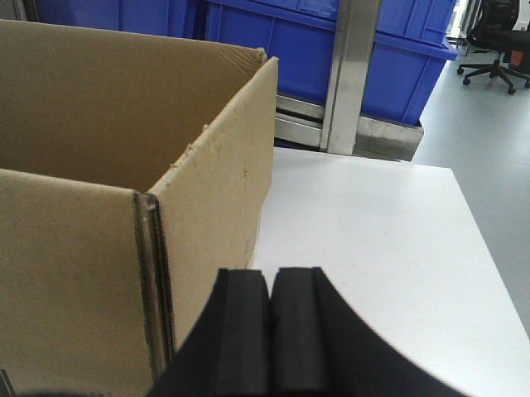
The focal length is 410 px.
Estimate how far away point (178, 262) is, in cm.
20.1
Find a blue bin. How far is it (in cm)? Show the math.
Position in the image: (406, 66)
Edges: (401, 120), (417, 41)
Size in the image = √((417 - 401)² + (120 - 41)²) = 81 px
Physical size ≈ 15.9 cm
Depth = focal length × physical size / size in the image = 410 × 15.9 / 81 = 80.5 cm
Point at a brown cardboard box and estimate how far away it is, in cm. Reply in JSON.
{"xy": [137, 136], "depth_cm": 47.1}
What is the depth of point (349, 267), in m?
0.530
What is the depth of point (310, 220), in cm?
61.4
